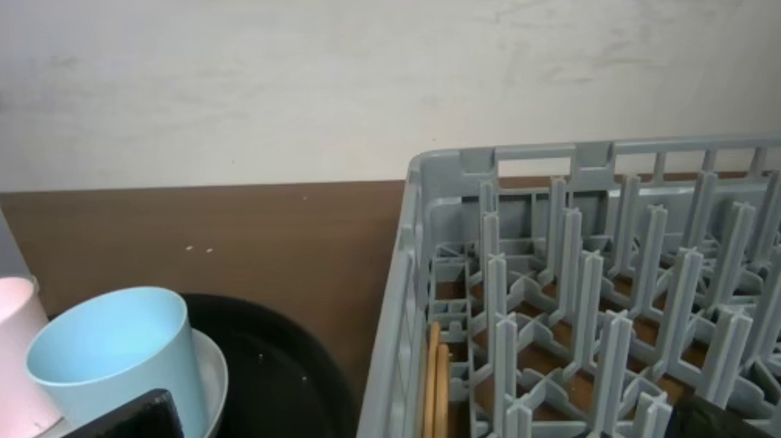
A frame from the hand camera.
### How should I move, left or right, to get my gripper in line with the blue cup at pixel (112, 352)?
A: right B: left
B

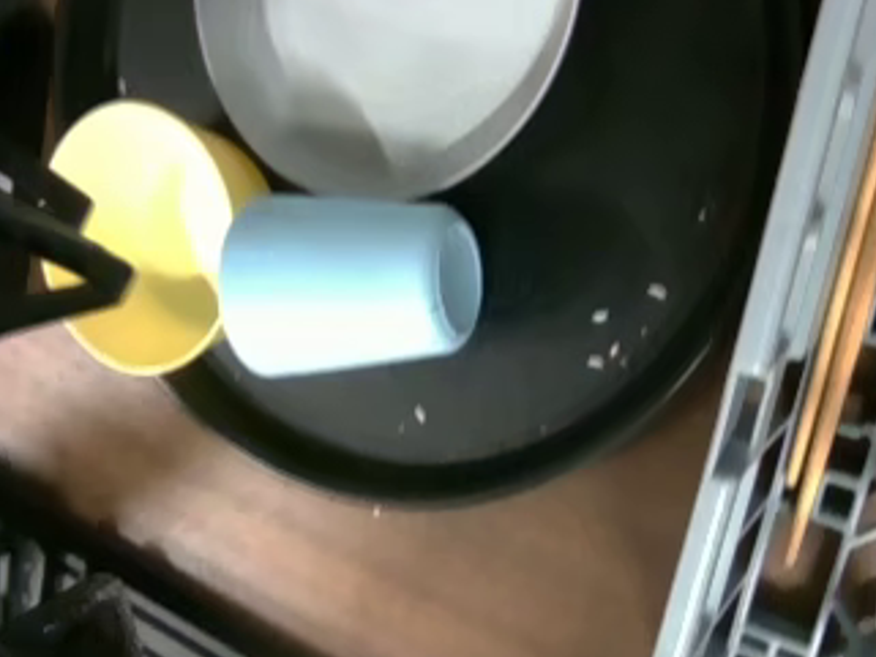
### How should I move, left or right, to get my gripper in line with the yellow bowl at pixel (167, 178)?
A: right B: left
B

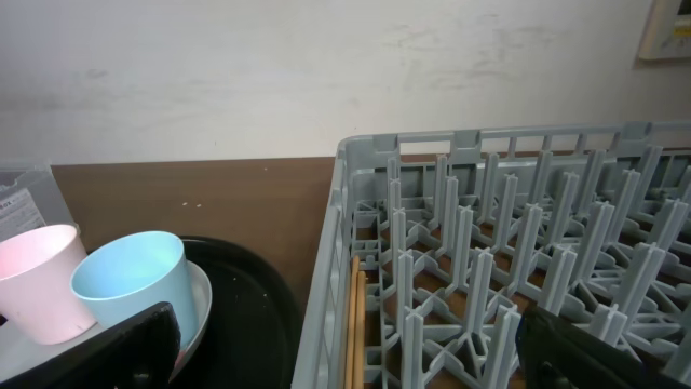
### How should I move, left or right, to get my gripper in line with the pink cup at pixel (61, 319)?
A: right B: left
B

